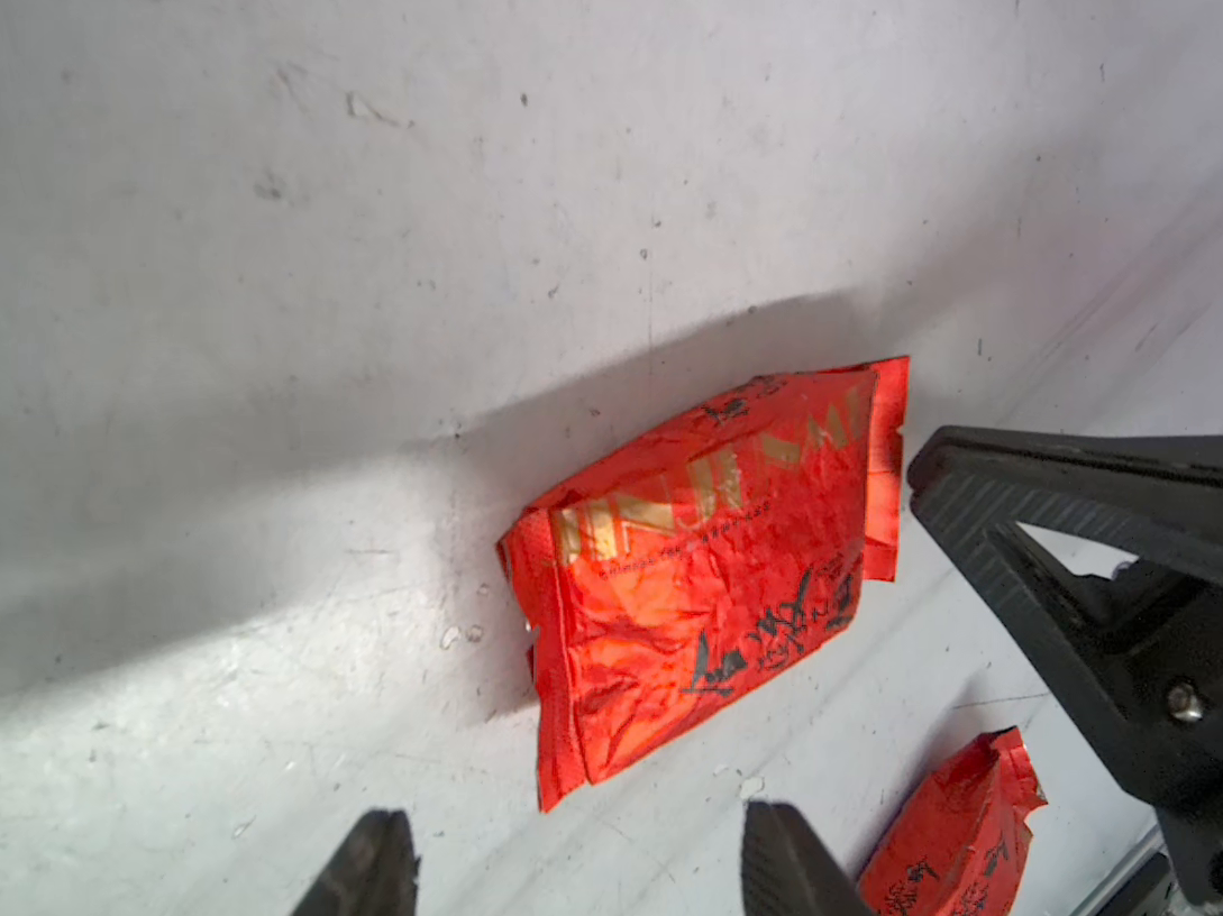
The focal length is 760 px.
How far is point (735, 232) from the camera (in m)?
0.146
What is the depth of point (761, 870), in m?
0.085
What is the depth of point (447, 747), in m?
0.140
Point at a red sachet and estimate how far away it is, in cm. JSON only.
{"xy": [943, 871], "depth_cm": 23.0}
